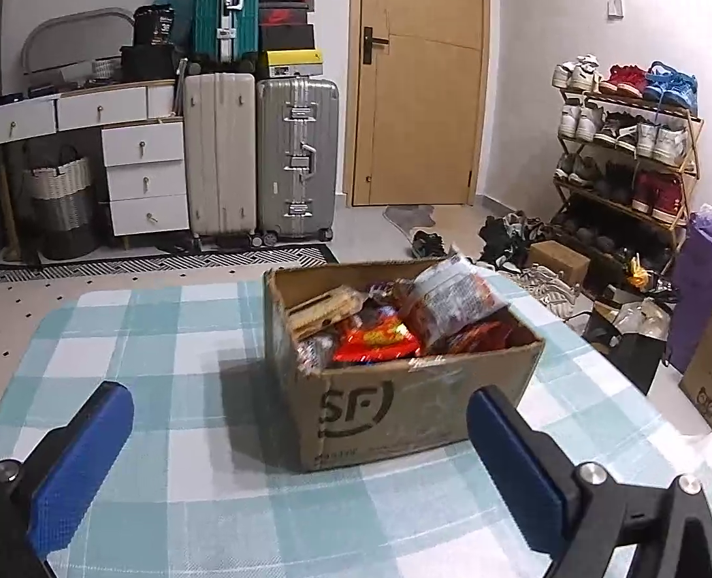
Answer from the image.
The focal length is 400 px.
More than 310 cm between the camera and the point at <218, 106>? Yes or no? no
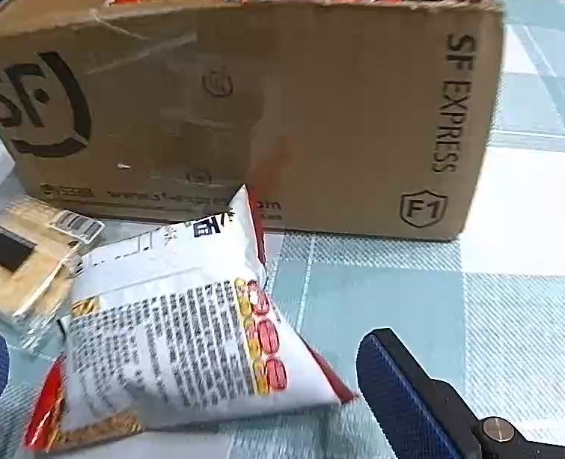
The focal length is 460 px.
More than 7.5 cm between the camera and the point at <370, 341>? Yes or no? yes
